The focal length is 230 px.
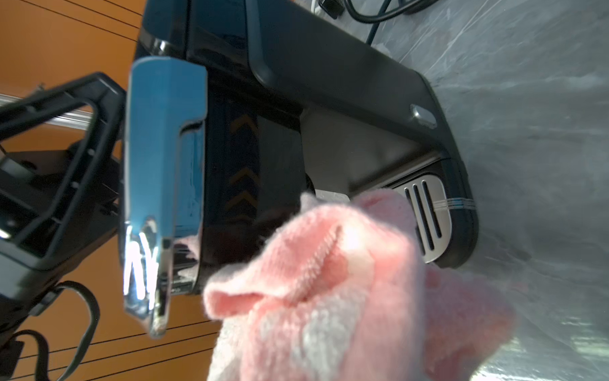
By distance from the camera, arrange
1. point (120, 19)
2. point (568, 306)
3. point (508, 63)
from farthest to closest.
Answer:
point (120, 19), point (508, 63), point (568, 306)

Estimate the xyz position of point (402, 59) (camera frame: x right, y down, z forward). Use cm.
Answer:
(11.6, -14.4, 26.7)

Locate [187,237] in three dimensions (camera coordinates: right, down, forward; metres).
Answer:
(-0.044, 0.016, 0.085)

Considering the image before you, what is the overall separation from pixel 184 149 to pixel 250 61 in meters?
0.059

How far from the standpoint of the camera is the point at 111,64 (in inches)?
24.63

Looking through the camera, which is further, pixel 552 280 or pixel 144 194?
pixel 552 280

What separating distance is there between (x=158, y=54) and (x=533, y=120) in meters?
0.242

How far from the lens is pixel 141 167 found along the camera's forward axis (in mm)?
82

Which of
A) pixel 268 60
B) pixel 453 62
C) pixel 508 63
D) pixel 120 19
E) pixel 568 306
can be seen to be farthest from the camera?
pixel 120 19

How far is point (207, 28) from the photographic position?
0.112 meters

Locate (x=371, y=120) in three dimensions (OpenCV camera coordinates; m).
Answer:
(0.046, -0.044, 0.153)

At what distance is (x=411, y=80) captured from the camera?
0.705 feet

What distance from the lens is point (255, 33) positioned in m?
0.126

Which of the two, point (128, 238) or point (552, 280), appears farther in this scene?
point (552, 280)

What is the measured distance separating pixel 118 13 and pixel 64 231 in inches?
26.56

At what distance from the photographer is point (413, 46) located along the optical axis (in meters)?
0.257

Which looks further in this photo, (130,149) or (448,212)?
(448,212)

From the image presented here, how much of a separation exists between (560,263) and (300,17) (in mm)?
234

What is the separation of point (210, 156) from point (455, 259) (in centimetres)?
20.0

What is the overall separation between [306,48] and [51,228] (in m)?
0.161

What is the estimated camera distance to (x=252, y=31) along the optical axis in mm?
126

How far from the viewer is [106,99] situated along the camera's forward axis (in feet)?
0.366

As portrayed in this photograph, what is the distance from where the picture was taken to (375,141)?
17.5 centimetres
